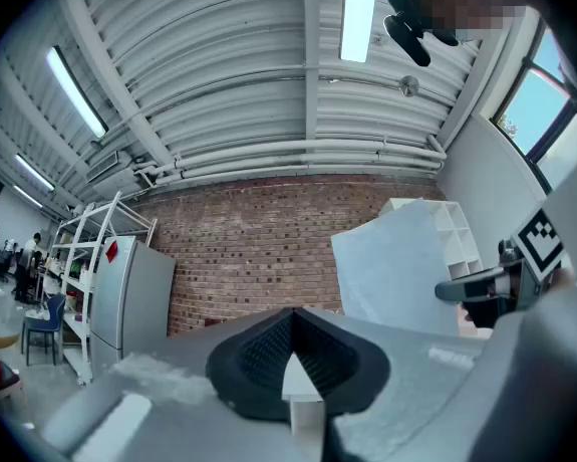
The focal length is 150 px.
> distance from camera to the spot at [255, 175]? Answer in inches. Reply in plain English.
Along the camera's viewing axis, the spot at [255, 175] is 69.1 inches out.
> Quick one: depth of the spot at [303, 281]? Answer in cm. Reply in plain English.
The spot at [303, 281] sits 123.3 centimetres from the camera.
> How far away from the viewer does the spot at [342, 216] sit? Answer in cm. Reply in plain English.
From where the picture was taken, the spot at [342, 216] is about 146.8 centimetres away.
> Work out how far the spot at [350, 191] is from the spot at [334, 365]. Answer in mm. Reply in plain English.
A string stretched from the spot at [350, 191] to the spot at [334, 365] would measure 1756 millimetres.
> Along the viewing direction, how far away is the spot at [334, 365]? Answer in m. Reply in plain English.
The distance between the lens and the spot at [334, 365] is 0.062 metres.
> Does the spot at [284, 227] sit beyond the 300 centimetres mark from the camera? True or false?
false
